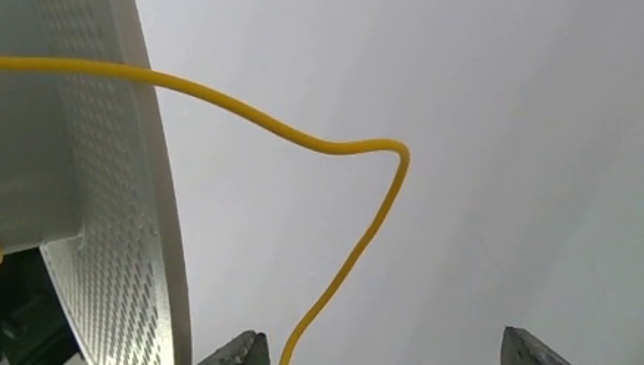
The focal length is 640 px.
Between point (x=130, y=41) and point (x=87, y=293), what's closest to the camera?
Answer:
point (x=130, y=41)
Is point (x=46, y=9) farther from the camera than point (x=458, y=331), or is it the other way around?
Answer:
point (x=458, y=331)
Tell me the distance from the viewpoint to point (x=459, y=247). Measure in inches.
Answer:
around 27.4 in
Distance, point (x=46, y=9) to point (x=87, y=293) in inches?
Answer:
around 3.5 in
